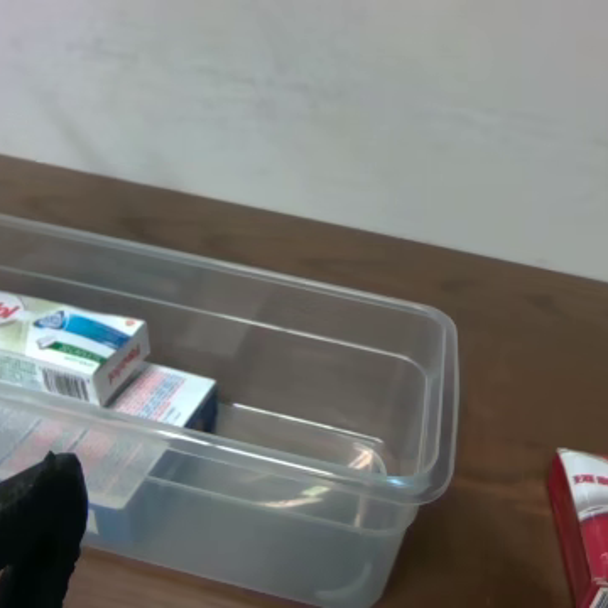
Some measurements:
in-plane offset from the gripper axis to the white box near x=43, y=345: left: 17 cm, then down: 7 cm
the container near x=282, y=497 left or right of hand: left
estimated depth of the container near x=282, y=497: 21 cm
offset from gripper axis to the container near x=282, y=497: left: 3 cm, then down: 9 cm
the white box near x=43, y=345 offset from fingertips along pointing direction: 18 cm
